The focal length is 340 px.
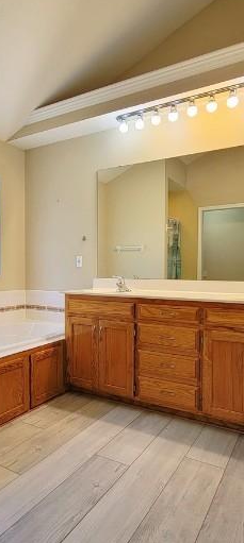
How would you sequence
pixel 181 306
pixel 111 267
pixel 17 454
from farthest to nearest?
1. pixel 111 267
2. pixel 181 306
3. pixel 17 454

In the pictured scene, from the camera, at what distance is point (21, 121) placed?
319 cm

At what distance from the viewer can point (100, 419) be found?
2.44 meters

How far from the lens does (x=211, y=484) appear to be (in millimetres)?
1757

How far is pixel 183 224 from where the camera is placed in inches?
111

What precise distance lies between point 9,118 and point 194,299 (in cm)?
239

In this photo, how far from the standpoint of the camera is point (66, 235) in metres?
3.47

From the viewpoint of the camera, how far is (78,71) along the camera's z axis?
2881 mm

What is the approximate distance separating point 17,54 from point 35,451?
2781 mm

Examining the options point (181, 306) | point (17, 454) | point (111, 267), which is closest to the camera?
point (17, 454)

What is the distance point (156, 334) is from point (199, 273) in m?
0.66

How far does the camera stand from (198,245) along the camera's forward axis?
278 centimetres

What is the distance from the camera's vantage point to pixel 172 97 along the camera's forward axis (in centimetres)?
253

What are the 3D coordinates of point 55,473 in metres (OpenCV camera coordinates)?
(-0.36, 1.09, 1.78)

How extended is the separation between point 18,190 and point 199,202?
6.57ft

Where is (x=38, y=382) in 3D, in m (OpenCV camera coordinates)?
(-0.67, 0.89, 2.63)

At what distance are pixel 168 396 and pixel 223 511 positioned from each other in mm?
931

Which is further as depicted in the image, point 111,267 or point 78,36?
point 111,267

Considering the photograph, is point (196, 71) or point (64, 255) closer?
point (196, 71)

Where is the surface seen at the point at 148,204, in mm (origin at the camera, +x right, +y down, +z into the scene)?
(231, -595, 3003)

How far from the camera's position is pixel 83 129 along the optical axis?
315 centimetres

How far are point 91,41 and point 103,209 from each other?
4.44 feet
